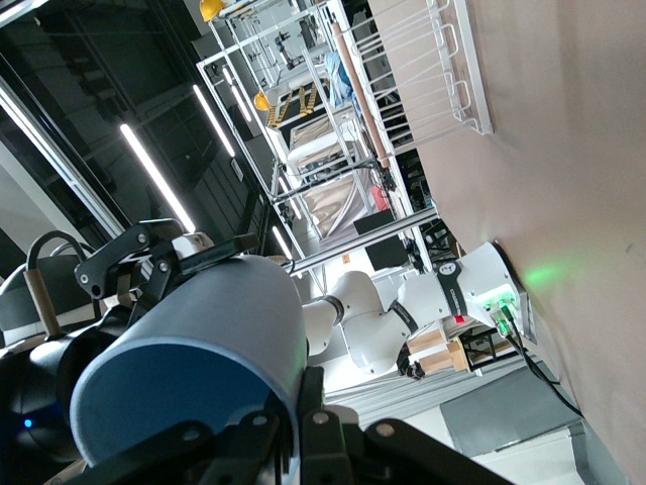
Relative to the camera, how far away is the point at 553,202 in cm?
54.0

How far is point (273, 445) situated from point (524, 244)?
730 mm

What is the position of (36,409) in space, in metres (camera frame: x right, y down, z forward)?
(-0.170, 0.097, 0.227)

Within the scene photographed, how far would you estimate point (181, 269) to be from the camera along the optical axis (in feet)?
0.749

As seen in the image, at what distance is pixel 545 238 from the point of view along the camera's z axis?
2.027ft

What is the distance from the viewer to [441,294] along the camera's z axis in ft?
2.966

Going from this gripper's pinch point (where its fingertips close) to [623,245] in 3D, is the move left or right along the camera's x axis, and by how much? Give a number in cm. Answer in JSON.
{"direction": "right", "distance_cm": 32.9}

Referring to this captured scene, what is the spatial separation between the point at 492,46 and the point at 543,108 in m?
0.133

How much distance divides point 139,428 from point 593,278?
554mm

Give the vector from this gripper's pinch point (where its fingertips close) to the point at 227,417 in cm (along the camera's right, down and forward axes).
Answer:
(-3.6, 2.3, 2.1)

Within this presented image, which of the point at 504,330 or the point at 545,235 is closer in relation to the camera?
the point at 545,235

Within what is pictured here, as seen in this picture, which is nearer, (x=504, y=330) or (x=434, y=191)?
(x=504, y=330)

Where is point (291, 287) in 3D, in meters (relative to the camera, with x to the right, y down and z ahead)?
(-0.017, 0.021, 0.189)

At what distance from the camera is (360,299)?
2.968ft

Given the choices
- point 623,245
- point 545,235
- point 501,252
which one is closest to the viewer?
point 623,245

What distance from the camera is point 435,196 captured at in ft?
5.051

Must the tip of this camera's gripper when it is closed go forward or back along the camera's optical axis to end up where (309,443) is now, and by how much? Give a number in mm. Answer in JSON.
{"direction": "back", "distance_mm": 61}

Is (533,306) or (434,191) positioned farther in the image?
(434,191)

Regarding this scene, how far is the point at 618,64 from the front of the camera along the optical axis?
1.060 feet

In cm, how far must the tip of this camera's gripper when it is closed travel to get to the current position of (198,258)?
9.7

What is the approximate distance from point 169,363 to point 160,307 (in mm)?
45

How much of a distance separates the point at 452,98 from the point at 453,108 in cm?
2.3

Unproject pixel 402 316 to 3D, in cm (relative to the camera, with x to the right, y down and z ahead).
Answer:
(17.8, 16.9, 90.9)

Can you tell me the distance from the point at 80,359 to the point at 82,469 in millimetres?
78

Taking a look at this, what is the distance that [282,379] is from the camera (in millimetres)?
128

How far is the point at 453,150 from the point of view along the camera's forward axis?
3.189 feet

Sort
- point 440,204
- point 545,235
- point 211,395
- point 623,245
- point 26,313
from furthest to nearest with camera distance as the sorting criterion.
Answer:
point 440,204, point 545,235, point 623,245, point 26,313, point 211,395
